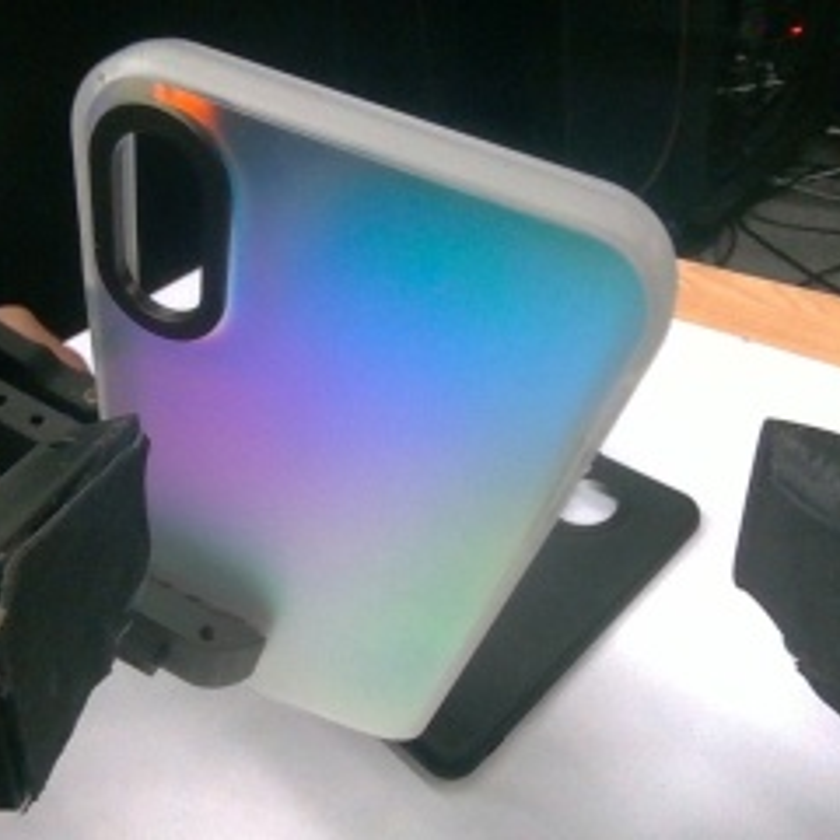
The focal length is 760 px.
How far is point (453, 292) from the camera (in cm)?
10.7
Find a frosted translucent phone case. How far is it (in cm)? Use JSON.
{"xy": [379, 393], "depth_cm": 12.2}
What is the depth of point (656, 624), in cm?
29.7
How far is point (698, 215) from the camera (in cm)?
162.3
